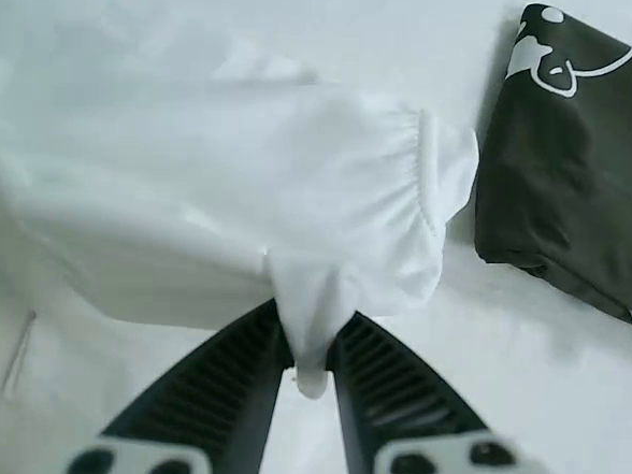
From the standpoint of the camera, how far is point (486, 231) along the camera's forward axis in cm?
21.8

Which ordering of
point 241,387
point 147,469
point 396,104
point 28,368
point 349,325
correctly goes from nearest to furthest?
point 147,469, point 241,387, point 349,325, point 28,368, point 396,104

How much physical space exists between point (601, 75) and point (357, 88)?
0.129 m

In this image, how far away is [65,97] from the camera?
8.02 inches

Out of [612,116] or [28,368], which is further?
[612,116]

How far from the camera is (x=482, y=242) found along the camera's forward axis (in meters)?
0.217

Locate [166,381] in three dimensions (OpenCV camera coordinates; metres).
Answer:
(-0.029, 0.028, 0.096)

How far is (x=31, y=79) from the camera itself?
209mm

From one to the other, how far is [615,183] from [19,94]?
0.266 meters

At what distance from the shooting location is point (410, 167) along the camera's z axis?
208 mm

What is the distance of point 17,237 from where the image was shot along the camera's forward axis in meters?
0.202

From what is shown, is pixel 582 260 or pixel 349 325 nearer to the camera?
pixel 349 325

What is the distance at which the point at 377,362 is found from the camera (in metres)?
0.104

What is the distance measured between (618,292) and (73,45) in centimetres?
26.4

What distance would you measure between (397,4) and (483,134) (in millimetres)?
82

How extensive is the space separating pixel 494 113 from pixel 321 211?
0.115 meters

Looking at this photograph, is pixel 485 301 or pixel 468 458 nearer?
pixel 468 458

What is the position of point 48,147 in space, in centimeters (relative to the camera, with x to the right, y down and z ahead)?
(-10.2, -3.4, 19.1)

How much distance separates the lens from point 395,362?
0.337 ft

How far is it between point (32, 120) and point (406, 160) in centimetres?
15.2

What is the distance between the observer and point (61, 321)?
7.96 inches

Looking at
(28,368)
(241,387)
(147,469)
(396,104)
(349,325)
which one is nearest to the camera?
(147,469)

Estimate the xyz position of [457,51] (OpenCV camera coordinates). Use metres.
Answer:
(0.075, -0.098, 0.255)
